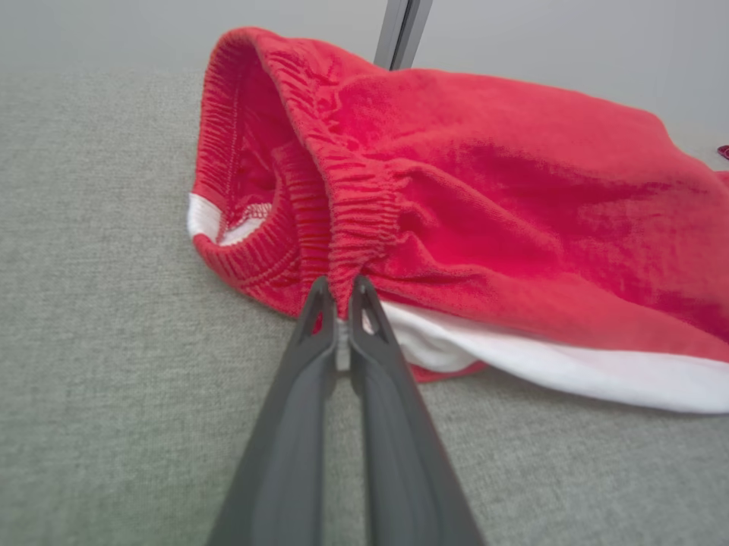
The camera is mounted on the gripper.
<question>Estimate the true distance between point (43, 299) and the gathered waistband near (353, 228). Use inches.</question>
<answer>Roughly 4.1in.</answer>
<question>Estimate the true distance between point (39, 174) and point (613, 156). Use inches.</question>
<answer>Roughly 9.1in.</answer>
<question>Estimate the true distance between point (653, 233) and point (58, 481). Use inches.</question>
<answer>Roughly 8.0in.</answer>
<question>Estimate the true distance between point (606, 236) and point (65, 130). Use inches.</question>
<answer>Roughly 9.9in.</answer>
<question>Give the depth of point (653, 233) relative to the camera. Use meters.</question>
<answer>0.142m or so.</answer>
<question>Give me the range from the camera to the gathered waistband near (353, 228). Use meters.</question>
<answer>The gathered waistband near (353, 228) sits about 0.105m away.</answer>
